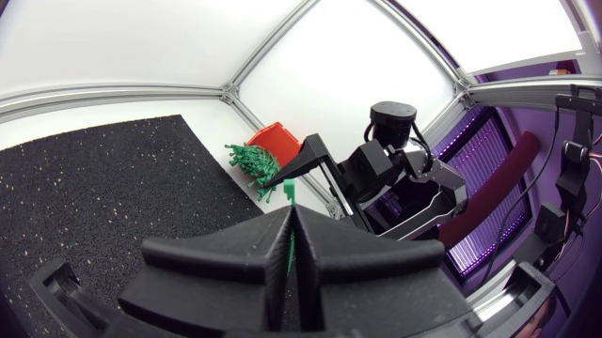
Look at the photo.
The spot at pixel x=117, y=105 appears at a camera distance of 15 inches.
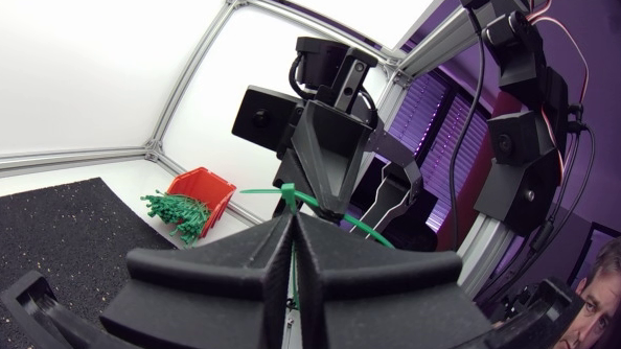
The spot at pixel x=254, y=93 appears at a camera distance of 7 inches.
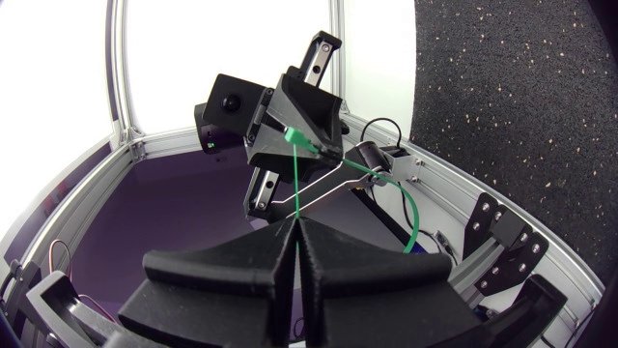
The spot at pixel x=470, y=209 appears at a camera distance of 11 inches.
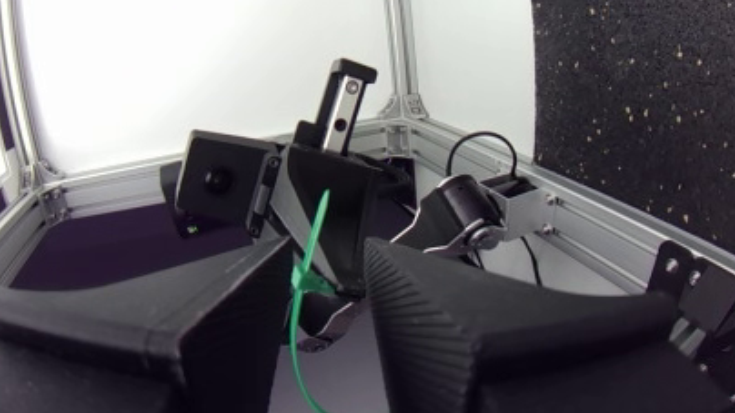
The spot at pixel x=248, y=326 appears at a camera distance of 3 inches.
